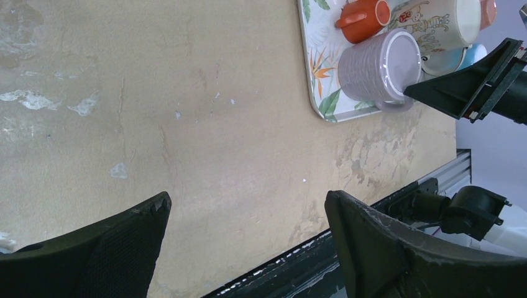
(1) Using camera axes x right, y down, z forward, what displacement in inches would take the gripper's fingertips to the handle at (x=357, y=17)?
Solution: (5.6, -8.9, 9.7)
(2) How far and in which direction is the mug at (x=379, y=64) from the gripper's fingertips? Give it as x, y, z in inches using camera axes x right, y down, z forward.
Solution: (6.4, -5.7, 8.7)
